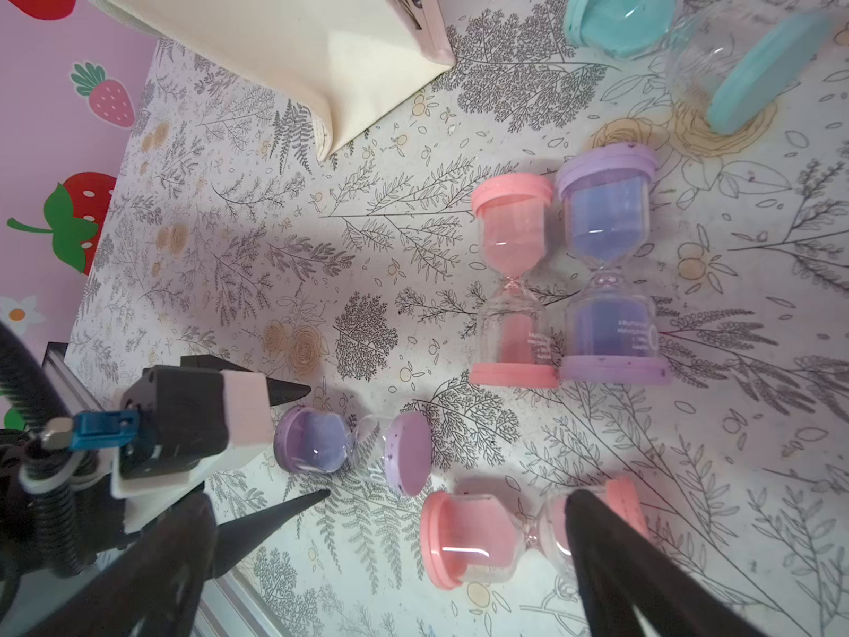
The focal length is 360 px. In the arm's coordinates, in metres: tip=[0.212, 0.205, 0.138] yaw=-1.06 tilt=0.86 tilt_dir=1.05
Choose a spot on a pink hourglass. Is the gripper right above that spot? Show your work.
Pink hourglass: pixel (512, 200)
Where the gripper would land: (508, 460)
Error right in the picture ≈ 0.022 m
Error up in the picture ≈ 0.125 m
Picture right, in the arm's axes = (cos(yaw), sin(yaw)) = (cos(-1.06), sin(-1.06)) = (0.489, -0.872)
Picture up, in the arm's axes = (-sin(yaw), cos(yaw)) = (0.872, 0.489)
Move = error right * picture right + error up * picture up = 0.022 * (0.489, -0.872) + 0.125 * (0.872, 0.489) = (0.120, 0.042) m
Target = tip + move = (0.212, 0.205) + (0.120, 0.042) = (0.332, 0.247) m
Distance to move = sqrt(0.120^2 + 0.042^2) = 0.127 m
Lined up (within 0.02 m)? 0.127 >= 0.02, so no
